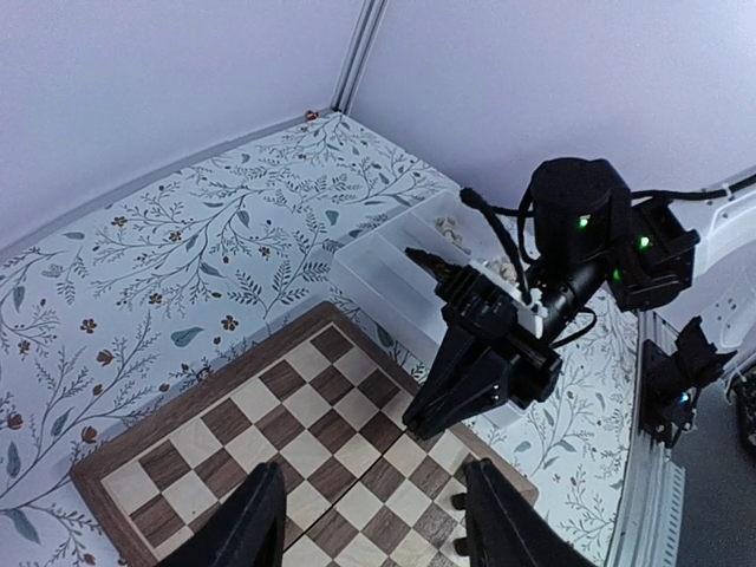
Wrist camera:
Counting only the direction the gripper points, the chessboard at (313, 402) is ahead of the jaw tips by 0.185 m.
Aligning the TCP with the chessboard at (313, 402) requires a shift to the left.
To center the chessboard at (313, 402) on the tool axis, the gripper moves 0.052 m to the left and 0.145 m down.
